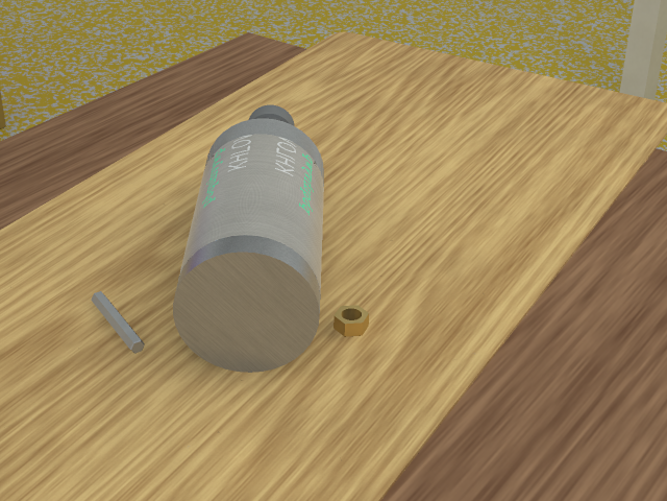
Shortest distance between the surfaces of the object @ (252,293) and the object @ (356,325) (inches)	0.6 inches
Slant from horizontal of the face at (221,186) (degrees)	30°
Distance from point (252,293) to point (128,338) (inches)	3.1 inches
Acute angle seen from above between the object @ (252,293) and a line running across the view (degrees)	90°
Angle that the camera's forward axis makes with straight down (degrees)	58°
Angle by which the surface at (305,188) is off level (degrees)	48°
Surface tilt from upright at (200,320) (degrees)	0°
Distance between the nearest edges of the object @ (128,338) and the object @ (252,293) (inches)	1.1 inches
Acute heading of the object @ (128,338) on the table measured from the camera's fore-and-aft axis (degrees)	33°
